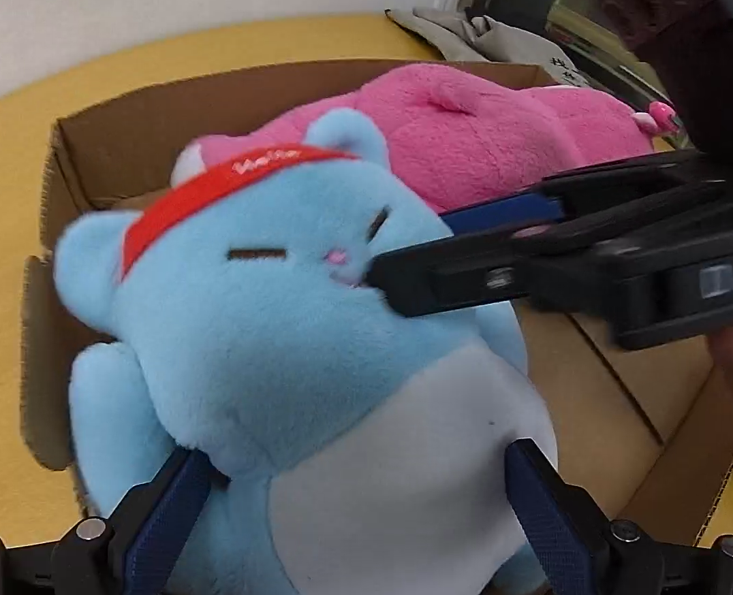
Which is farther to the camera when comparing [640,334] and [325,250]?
[325,250]

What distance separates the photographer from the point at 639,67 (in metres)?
0.658

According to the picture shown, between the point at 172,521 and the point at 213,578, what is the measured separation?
3.2 cm

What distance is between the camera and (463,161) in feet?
0.625

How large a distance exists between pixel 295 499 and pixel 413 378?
4.5cm

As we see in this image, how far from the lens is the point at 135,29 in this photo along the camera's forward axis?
479 millimetres

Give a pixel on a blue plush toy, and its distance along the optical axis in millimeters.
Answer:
[279,349], 102 millimeters

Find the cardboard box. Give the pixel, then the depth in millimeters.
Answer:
(103,143), 221 millimeters

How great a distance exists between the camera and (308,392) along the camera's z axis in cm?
10.2

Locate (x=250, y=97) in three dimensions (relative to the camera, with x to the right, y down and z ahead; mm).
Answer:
(-77, -136, 253)

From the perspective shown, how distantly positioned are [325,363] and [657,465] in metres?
0.244

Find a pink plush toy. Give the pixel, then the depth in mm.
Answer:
(485,143), 193 mm

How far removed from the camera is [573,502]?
7.7 cm

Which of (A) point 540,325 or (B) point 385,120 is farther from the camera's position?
(A) point 540,325

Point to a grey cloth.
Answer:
(471, 36)

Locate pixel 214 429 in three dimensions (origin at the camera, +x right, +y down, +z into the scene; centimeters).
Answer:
(-3.8, 3.3, 9.7)

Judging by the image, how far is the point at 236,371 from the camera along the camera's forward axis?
0.099m

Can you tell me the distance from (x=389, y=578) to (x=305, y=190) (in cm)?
11.3

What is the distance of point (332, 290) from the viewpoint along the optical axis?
0.363 feet

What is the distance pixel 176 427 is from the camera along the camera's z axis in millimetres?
98
